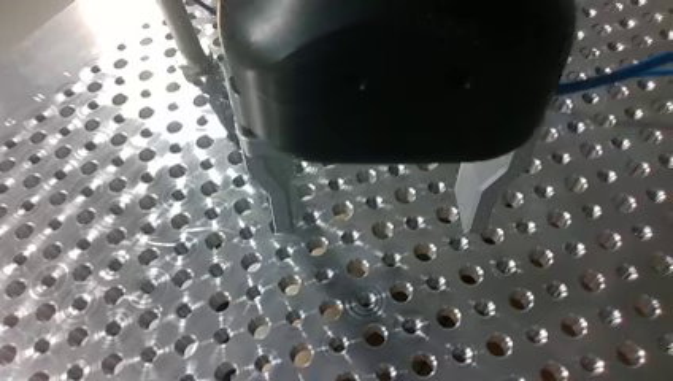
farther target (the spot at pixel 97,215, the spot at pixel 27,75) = the spot at pixel 27,75
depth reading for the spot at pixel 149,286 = 20.0 cm
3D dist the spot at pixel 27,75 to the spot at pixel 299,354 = 22.8 cm
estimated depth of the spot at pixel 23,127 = 25.4 cm
